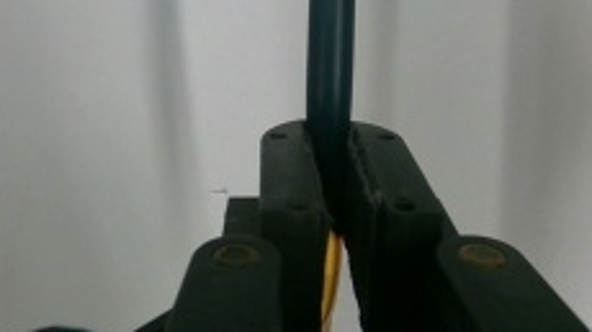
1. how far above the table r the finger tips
0.072 metres
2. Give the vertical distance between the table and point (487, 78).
0.000 metres
